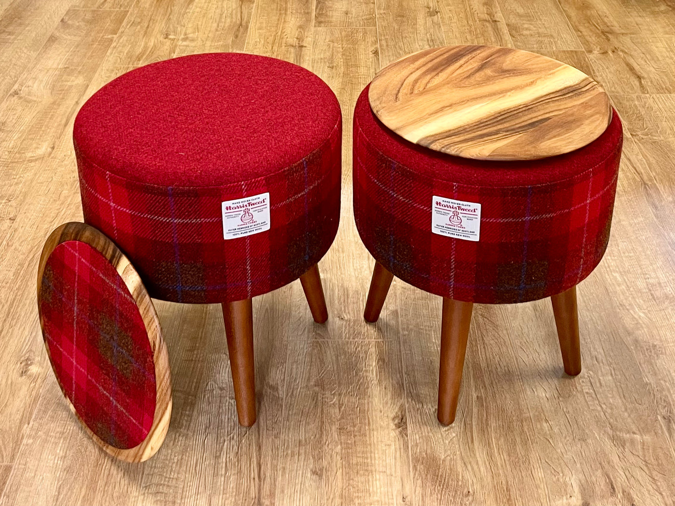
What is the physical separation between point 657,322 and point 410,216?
25.5 inches

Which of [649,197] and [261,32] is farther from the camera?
[261,32]

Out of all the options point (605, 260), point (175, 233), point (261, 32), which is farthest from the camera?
point (261, 32)

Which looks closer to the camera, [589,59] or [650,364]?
[650,364]

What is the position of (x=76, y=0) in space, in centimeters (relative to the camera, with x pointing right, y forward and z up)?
(-93, 291, 90)

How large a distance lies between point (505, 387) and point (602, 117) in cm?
50

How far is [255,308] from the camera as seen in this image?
1.58 meters

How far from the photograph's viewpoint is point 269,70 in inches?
52.3

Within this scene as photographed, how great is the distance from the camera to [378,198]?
3.93ft

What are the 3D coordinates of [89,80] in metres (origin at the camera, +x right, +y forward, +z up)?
(-0.72, 2.38, 0.50)

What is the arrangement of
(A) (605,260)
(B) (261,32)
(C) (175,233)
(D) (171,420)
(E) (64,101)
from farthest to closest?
(B) (261,32) → (E) (64,101) → (A) (605,260) → (D) (171,420) → (C) (175,233)

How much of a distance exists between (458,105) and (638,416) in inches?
23.4

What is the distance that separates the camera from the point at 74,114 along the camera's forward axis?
219cm

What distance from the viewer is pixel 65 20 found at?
2.75 m

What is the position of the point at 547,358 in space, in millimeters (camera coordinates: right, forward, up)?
(377, 1466, -189)

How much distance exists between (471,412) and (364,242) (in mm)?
339

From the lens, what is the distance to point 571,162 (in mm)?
1089

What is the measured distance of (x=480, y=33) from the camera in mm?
2665

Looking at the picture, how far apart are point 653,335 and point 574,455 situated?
346 mm

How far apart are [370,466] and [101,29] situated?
1.97 metres

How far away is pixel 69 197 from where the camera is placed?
1884mm

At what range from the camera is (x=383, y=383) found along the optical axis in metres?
1.42

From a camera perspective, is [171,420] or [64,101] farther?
[64,101]
